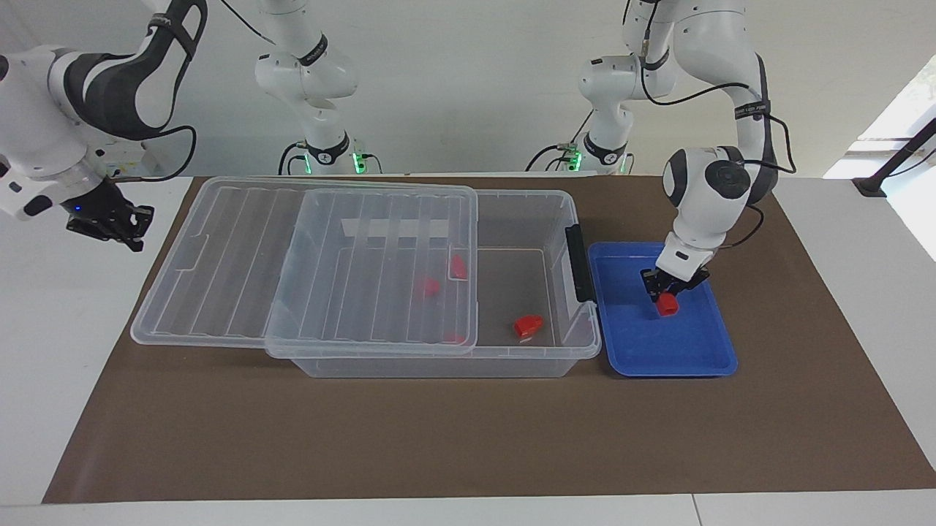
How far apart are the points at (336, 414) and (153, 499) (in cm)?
32.4
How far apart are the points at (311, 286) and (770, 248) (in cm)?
108.9
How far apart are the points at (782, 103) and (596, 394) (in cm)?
166.4
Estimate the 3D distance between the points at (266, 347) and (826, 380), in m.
1.098
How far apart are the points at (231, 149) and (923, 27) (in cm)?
268.7
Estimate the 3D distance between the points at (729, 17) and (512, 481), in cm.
86.3
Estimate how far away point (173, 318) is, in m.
0.772
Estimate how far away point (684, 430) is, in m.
0.856
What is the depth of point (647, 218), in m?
1.164
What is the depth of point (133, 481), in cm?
78.8
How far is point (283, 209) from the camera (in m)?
0.921
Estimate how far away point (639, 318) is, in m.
0.992
